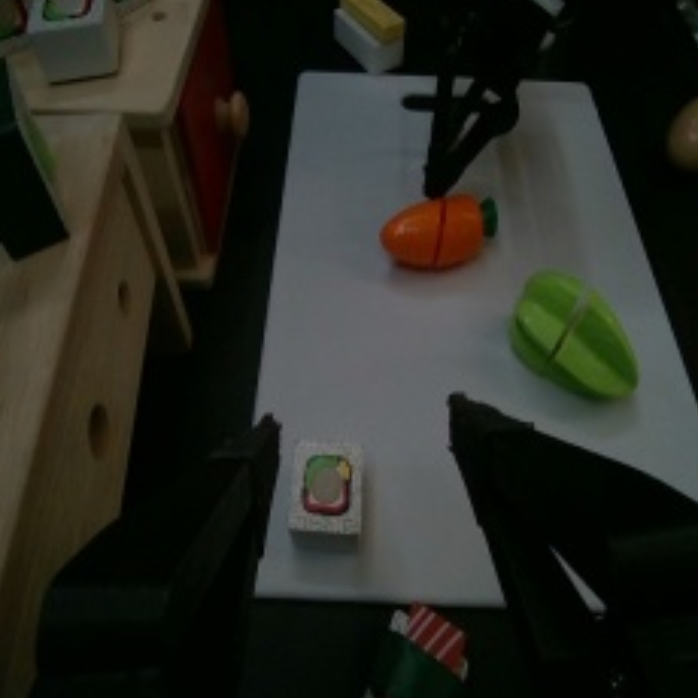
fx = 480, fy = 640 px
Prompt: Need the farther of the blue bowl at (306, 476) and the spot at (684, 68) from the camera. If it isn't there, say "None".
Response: None

